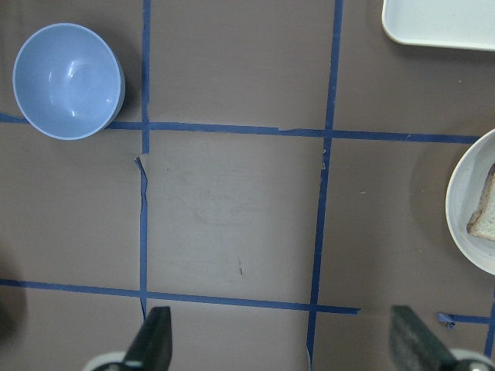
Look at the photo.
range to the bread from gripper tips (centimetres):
39.5
